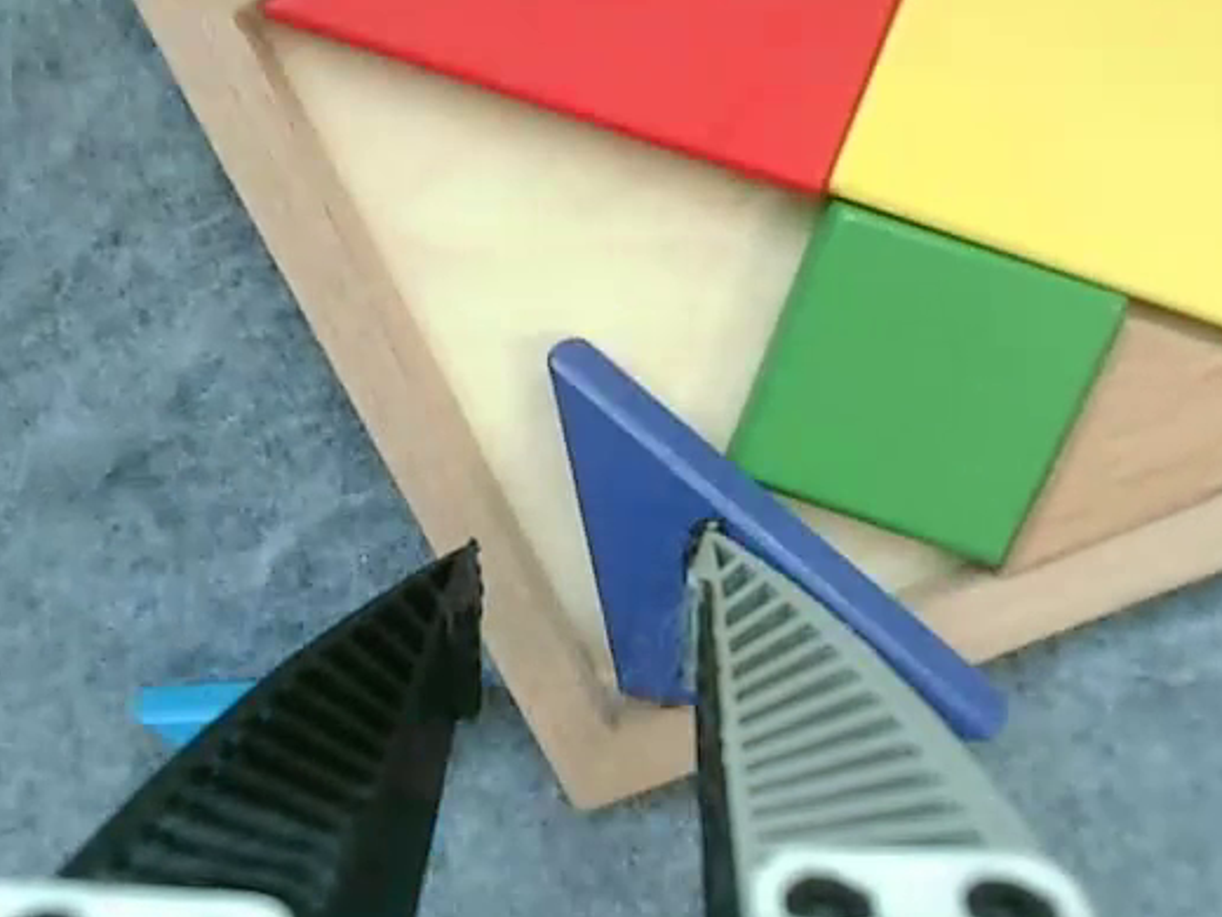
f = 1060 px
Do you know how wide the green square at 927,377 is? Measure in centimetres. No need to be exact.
Just about 4 centimetres.

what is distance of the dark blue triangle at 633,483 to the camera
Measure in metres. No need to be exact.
About 0.13 metres from the camera.

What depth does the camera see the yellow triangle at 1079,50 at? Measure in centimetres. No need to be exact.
Looks like 11 centimetres.

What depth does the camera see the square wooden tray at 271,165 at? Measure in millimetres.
It's about 127 millimetres away.

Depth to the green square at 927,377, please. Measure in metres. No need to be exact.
About 0.12 metres.

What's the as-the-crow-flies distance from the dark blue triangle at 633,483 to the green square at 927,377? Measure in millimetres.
Approximately 36 millimetres.

